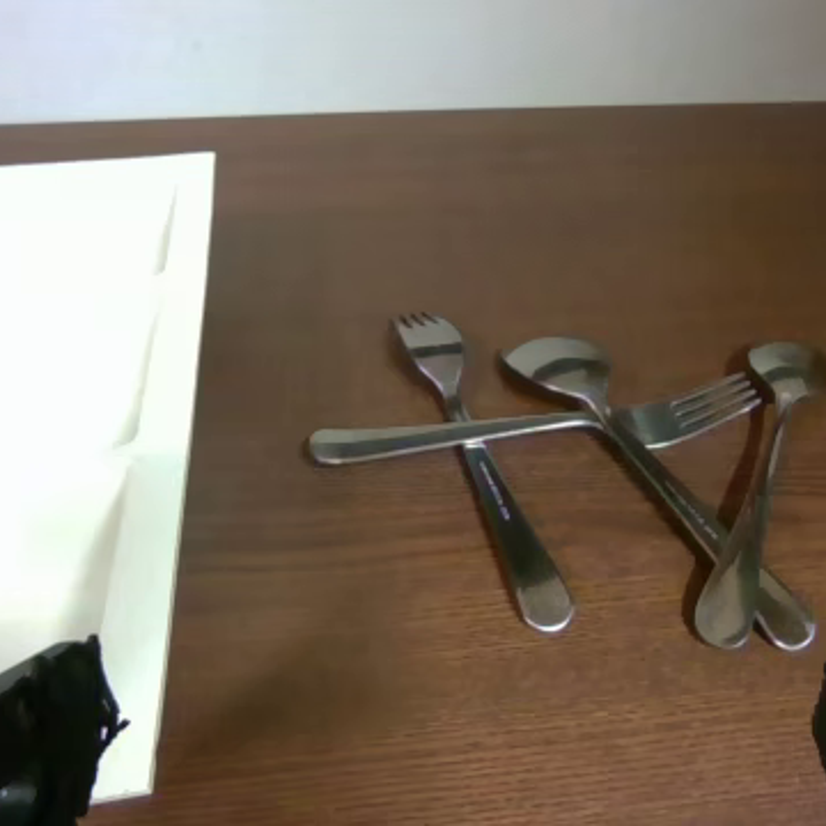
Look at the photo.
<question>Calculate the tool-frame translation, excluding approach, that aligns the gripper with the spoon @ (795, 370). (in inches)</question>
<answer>right by 6.2 in, down by 2.2 in</answer>
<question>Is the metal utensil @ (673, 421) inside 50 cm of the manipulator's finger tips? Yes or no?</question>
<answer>yes</answer>
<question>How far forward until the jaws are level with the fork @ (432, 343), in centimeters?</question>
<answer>26.4 cm</answer>
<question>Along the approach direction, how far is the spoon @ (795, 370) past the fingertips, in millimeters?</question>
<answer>255 mm</answer>
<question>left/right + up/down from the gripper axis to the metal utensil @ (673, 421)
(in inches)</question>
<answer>right by 3.7 in, down by 2.7 in</answer>
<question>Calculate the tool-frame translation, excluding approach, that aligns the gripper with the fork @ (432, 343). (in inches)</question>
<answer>left by 0.5 in, down by 1.9 in</answer>
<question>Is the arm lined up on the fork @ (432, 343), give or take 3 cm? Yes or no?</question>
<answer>no</answer>
